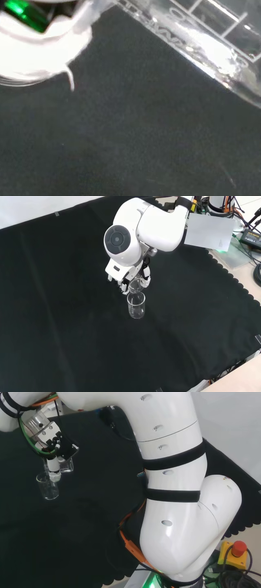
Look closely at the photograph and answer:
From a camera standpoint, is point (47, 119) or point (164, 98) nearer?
point (47, 119)

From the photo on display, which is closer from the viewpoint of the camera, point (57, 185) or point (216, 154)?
point (57, 185)

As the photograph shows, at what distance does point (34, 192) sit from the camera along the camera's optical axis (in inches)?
8.23

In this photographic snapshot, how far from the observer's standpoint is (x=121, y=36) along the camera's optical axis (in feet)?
0.83

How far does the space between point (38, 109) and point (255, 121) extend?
12.8 cm

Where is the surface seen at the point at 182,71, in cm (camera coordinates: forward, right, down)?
(25.5, 3.1, -1.5)

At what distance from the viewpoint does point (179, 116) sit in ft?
0.80

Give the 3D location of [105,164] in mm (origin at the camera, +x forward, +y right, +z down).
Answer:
(224, -13, 35)

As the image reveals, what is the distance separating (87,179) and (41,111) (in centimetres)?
4.3

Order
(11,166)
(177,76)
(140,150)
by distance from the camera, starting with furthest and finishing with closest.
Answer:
1. (177,76)
2. (140,150)
3. (11,166)

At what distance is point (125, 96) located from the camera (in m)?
0.24

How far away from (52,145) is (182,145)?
72mm

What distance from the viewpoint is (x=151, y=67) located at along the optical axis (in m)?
0.25

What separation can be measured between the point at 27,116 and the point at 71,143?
1.04 inches

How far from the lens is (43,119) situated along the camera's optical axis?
223 millimetres

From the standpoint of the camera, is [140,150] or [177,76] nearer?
[140,150]

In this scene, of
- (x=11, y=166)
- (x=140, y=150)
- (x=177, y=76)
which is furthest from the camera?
(x=177, y=76)

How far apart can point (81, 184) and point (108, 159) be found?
2.0 cm

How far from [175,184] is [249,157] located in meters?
0.05

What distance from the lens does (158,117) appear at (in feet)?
0.79

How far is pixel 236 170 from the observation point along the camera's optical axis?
0.24 meters

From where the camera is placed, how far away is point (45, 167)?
0.21 m

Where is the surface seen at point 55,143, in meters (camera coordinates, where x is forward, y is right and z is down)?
(0.220, -0.039, 0.024)
